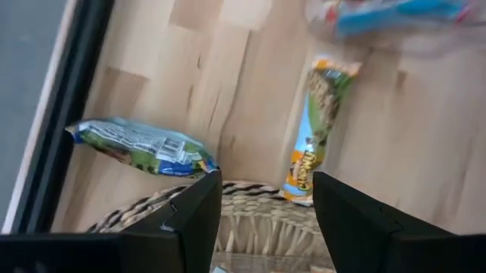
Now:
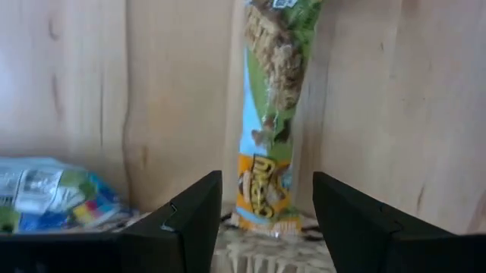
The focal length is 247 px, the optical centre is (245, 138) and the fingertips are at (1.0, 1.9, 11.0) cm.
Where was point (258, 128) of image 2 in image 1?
[310, 136]
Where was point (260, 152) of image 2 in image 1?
[309, 149]
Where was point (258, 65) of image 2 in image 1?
[315, 102]
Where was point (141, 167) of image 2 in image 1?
[228, 150]
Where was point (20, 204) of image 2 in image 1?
[159, 155]
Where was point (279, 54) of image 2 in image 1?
[328, 99]
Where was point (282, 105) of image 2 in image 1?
[325, 125]
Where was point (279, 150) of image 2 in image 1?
[320, 150]
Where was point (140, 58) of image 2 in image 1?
[244, 86]
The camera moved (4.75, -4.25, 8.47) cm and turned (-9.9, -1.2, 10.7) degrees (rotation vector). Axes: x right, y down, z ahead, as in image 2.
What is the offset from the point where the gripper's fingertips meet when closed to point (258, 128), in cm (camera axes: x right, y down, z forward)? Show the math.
Match in image 1: (310, 136)
Lens distortion: small
With the camera's turn undone = (310, 136) rotated by (9.9, 1.2, -10.7) degrees = (311, 80)
Shift in x = 311 - 258 = 53 px
Pixels from centre = 311 - 245 = 66 px
Depth = (focal length * move right - pixels from centre * move ahead) / shift = (247 * 4.75 - 66 * 8.47) / 53 = (1173.25 - 559.02) / 53 = 614.23 / 53 = 11.6 cm
Right of the camera = (x - centre x) * depth / focal length = (258 - 245) * 11.6 / 247 = 0.6 cm
Down from the camera = (y - centre y) * depth / focal length = (128 - 138) * 11.6 / 247 = -0.5 cm
Offset = (right, down, depth) - fingertips = (0.6, -0.5, 11.6) - (1.0, 1.9, 11.0) = (-0.4, -2.4, 0.6) cm
Would closing now pinch that exact spot? no
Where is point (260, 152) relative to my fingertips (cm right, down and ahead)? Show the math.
Match in image 1: (309, 149)
Lens distortion: small
With the camera's turn undone = (309, 149) rotated by (9.9, 1.2, -10.7) degrees = (312, 93)
Shift in y = 93 - 152 = -59 px
Pixels from centre = 93 - 138 = -45 px
Depth = (focal length * move down - pixels from centre * move ahead) / shift = (247 * (-4.25) - (-45) * 8.47) / (-59) = (-1049.75 - (-381.15)) / (-59) = -668.6 / (-59) = 11.3 cm
Right of the camera = (x - centre x) * depth / focal length = (260 - 245) * 11.3 / 247 = 0.7 cm
Down from the camera = (y - centre y) * depth / focal length = (152 - 138) * 11.3 / 247 = 0.6 cm
Offset = (right, down, depth) - fingertips = (0.7, 0.6, 11.3) - (1.0, 1.9, 11.0) = (-0.3, -1.3, 0.3) cm
Would closing now pinch that exact spot? maybe
